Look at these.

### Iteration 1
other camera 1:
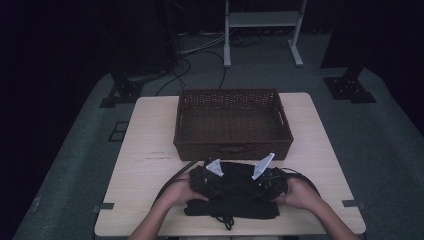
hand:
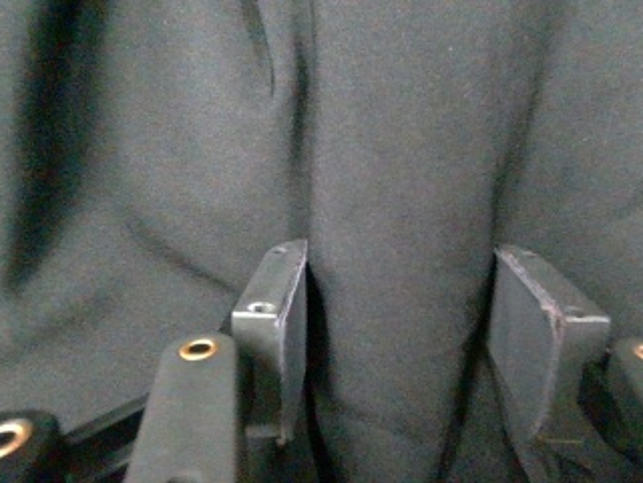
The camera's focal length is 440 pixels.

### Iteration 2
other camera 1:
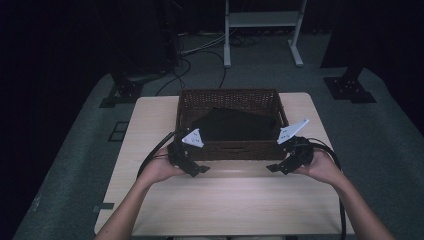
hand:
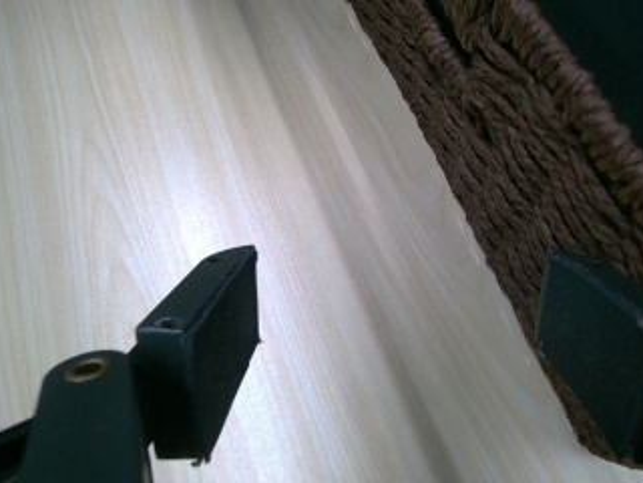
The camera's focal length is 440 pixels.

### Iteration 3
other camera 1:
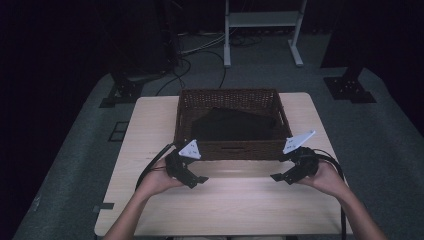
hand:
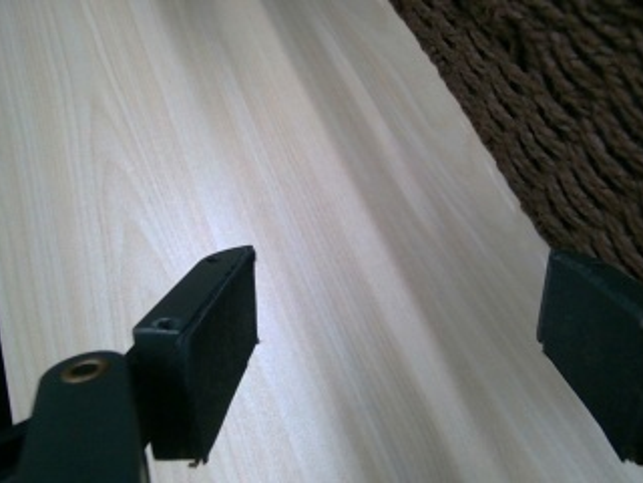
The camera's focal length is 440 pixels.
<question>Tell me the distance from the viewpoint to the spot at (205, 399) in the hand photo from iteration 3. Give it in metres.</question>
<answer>Approx. 0.075 metres</answer>
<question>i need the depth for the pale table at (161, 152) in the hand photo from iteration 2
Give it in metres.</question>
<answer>Approx. 0.255 metres</answer>
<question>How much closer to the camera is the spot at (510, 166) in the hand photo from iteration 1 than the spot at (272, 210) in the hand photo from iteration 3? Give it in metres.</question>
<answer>0.110 metres</answer>
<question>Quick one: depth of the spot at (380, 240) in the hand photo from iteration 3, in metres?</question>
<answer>Approx. 0.202 metres</answer>
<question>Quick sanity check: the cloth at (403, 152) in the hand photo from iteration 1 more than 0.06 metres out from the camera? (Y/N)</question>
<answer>Y</answer>
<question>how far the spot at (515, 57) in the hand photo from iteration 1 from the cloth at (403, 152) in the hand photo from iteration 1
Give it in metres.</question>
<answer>Approx. 0.041 metres</answer>
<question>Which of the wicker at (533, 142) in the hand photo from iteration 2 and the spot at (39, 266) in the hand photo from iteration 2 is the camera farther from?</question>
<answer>The spot at (39, 266) in the hand photo from iteration 2</answer>
